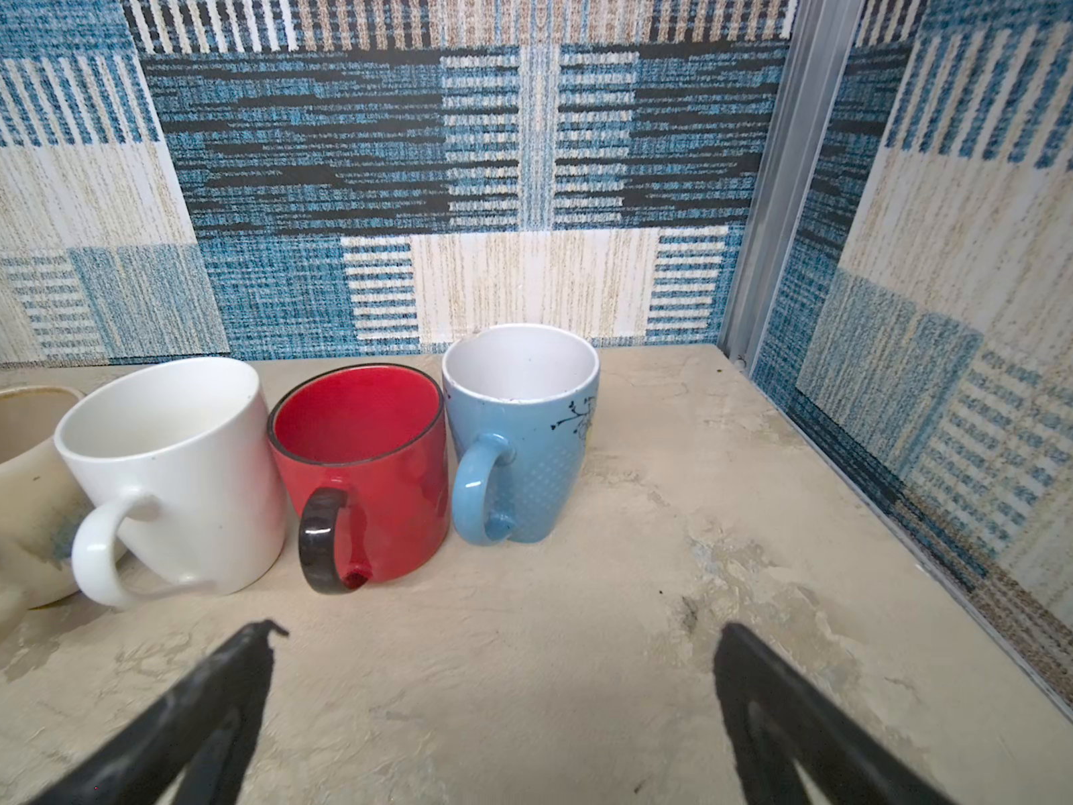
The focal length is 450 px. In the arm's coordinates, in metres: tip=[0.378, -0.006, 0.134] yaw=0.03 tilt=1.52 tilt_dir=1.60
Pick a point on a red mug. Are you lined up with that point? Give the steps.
Red mug: at (367, 475)
Going straight down, the gripper lands: below the image
Gap right in the image: about -0.055 m
Gap up in the image: about 0.103 m
Image right, in the arm's axes = (cos(yaw), sin(yaw)) = (cos(0.03), sin(0.03)) = (1.000, 0.030)
Image up, in the arm's axes = (-sin(yaw), cos(yaw)) = (-0.030, 1.000)
Move = gap right * image right + gap up * image up = -0.055 * (1.000, 0.030) + 0.103 * (-0.030, 1.000) = (-0.058, 0.101) m
New position = tip + move = (0.378, -0.006) + (-0.058, 0.101) = (0.320, 0.095) m
Length of the move = sqrt((-0.058)^2 + 0.101^2) = 0.116 m
Lined up (within 0.02 m)? 0.116 >= 0.02, so no
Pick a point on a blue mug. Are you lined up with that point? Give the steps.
Blue mug: at (527, 432)
Going straight down, the gripper lands: below the image
Gap right in the image: about 0.018 m
Gap up in the image: about 0.118 m
Image right, in the arm's axes = (cos(yaw), sin(yaw)) = (cos(0.03), sin(0.03)) = (1.000, 0.030)
Image up, in the arm's axes = (-sin(yaw), cos(yaw)) = (-0.030, 1.000)
Move = gap right * image right + gap up * image up = 0.018 * (1.000, 0.030) + 0.118 * (-0.030, 1.000) = (0.014, 0.119) m
New position = tip + move = (0.378, -0.006) + (0.014, 0.119) = (0.392, 0.113) m
Length of the move = sqrt(0.014^2 + 0.119^2) = 0.120 m
Lined up (within 0.02 m)? 0.120 >= 0.02, so no
